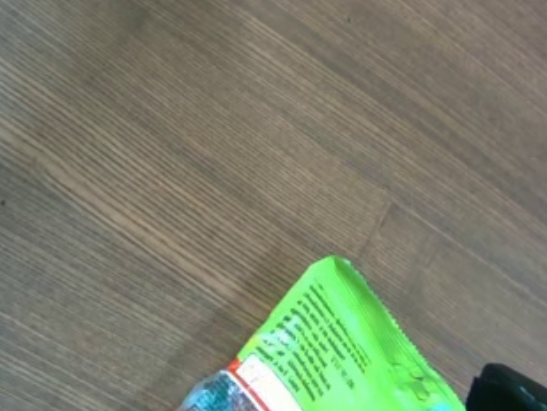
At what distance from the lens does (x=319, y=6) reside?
326 mm

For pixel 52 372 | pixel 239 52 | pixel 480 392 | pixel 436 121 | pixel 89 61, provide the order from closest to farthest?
pixel 480 392 < pixel 52 372 < pixel 89 61 < pixel 239 52 < pixel 436 121

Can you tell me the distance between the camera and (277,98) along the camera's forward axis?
1.002 ft

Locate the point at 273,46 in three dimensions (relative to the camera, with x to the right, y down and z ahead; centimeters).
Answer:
(-0.1, -8.5, 30.9)

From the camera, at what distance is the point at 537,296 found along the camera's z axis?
36.3 centimetres

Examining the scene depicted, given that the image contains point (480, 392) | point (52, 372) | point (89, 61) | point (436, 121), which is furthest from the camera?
point (436, 121)

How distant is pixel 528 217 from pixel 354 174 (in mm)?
121

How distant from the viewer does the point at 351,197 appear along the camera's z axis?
317mm

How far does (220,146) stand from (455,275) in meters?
0.15

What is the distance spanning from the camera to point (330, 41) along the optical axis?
1.067ft

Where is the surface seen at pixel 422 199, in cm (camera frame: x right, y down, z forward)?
(8.1, -0.4, 33.7)

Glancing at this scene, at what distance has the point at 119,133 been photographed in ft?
0.87

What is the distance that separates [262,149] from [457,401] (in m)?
0.16

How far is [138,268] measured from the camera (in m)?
0.26

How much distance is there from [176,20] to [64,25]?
57 mm

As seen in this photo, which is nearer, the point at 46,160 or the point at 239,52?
the point at 46,160

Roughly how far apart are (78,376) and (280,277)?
108 mm

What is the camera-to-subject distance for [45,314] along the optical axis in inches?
9.43

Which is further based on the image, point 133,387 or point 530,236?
point 530,236

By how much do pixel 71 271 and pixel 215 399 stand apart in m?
0.08

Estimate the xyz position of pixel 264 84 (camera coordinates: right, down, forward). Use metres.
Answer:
(-0.006, -0.064, 0.303)

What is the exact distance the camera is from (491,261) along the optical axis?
1.155ft

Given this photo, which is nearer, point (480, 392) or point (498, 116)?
point (480, 392)
